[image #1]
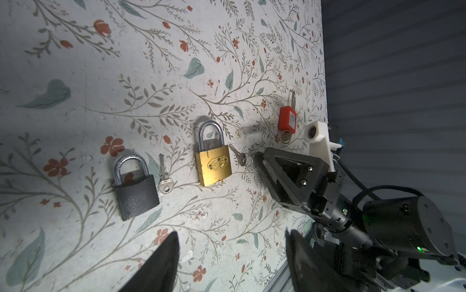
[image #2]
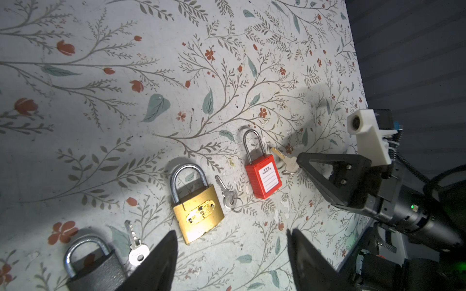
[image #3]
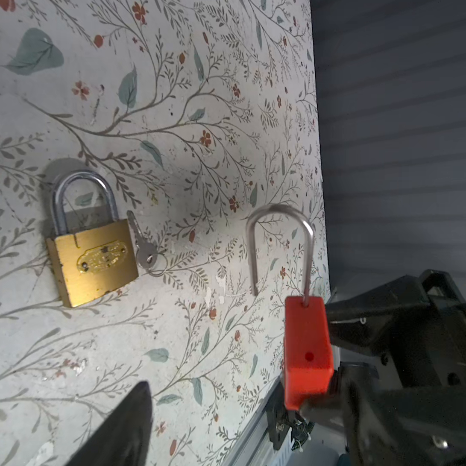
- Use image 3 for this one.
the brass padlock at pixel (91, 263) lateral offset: Left: 0.091 m
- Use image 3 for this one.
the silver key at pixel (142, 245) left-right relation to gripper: Left
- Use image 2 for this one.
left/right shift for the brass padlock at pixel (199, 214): Left: 0.033 m
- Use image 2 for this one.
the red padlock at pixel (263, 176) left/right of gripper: Right
